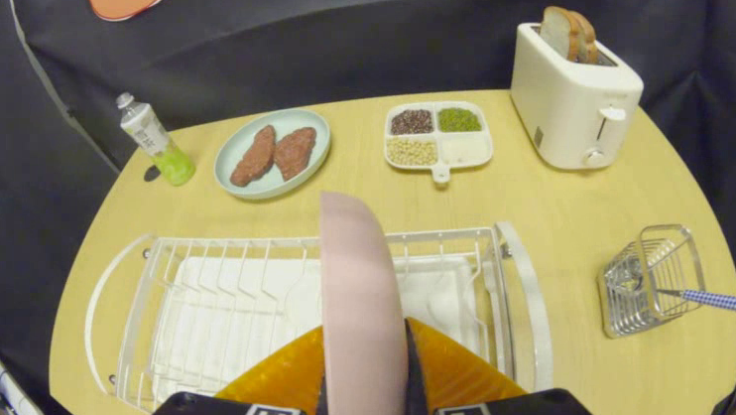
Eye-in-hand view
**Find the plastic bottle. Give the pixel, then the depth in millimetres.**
(155,140), 451mm

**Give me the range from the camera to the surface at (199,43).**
535mm

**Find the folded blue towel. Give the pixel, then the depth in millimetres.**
Can't see any folded blue towel

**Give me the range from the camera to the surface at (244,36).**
533mm

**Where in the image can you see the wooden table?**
(571,209)

